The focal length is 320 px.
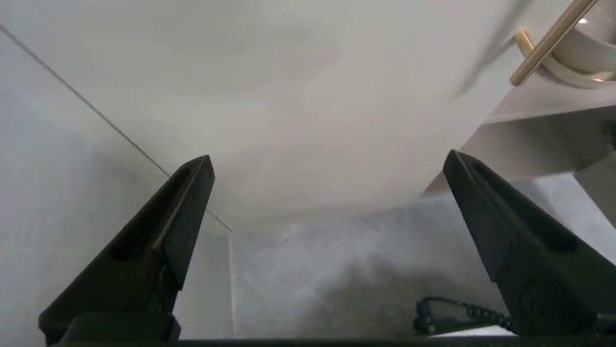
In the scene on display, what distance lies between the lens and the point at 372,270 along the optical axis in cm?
70.6

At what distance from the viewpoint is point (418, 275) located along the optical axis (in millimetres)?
699

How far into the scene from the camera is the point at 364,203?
58.7 cm

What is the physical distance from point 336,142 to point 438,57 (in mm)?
128

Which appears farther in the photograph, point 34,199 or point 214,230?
point 214,230

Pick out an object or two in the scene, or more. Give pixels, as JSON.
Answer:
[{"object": "vertical brass handle", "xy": [553, 43]}]

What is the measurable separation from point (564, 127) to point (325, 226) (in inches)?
22.10

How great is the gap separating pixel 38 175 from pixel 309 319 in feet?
1.886

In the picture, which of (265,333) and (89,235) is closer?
(89,235)

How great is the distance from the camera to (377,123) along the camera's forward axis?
0.316 m

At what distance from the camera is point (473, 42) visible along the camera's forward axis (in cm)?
23.5

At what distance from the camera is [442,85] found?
280 millimetres

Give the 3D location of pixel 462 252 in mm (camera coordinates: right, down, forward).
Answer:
(353, 171, 714)

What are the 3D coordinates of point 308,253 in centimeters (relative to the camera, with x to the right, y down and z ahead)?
(0.1, 17.5, 72.6)

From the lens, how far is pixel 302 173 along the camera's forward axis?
1.302 ft

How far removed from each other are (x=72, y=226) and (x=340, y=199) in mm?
367

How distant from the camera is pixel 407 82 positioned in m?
0.264

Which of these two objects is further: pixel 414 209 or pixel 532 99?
pixel 414 209
